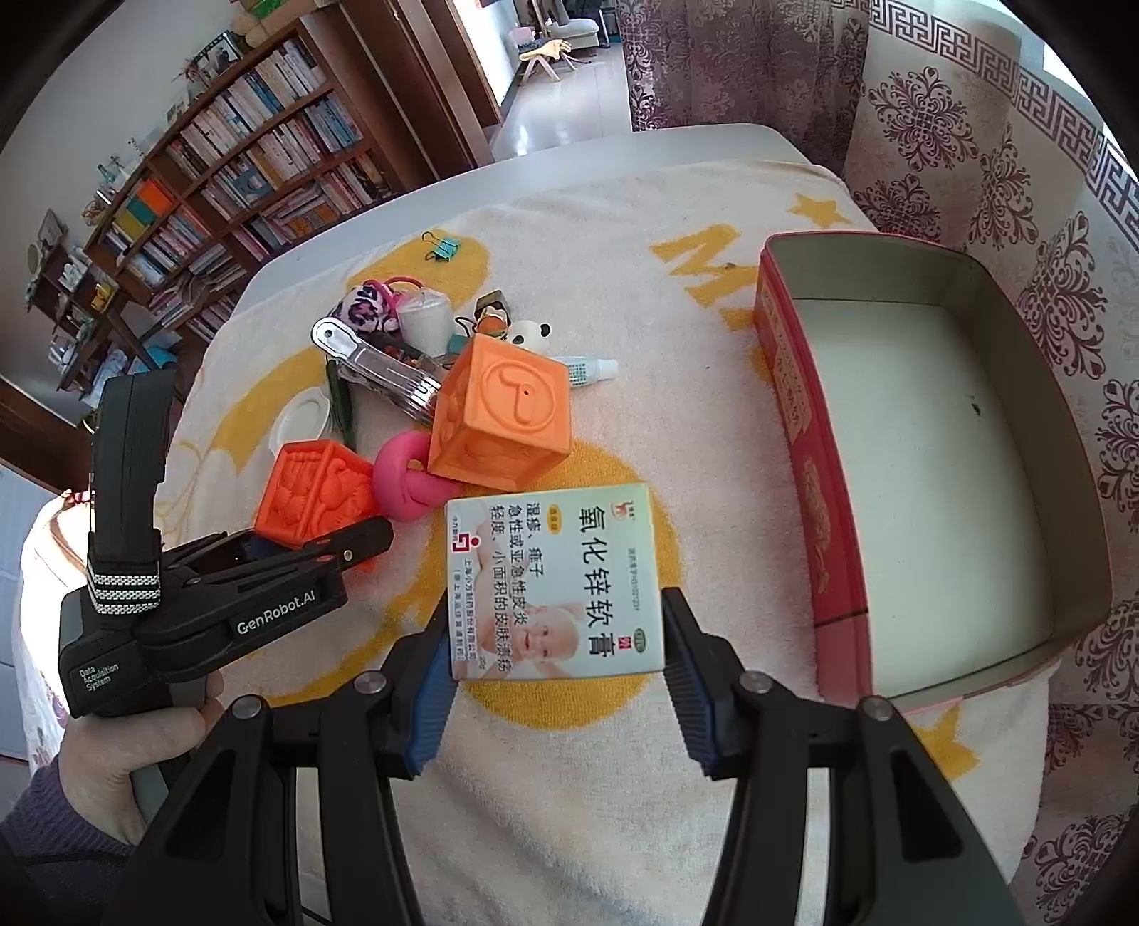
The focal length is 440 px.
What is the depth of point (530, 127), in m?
1.861
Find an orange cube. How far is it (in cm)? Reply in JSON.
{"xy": [500, 432], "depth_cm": 18.5}
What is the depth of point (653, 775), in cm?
16.3
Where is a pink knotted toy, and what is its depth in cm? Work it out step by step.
Position in the image: (405, 493)
Edges: (387, 441), (428, 513)
Apparent size = sqrt((428 - 387)^2 + (513 - 441)^2) = 83 px
Actual size ≈ 4.2 cm
Depth = focal length * actual size / apparent size = 440 * 4.2 / 83 = 22.3 cm
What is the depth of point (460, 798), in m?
0.175
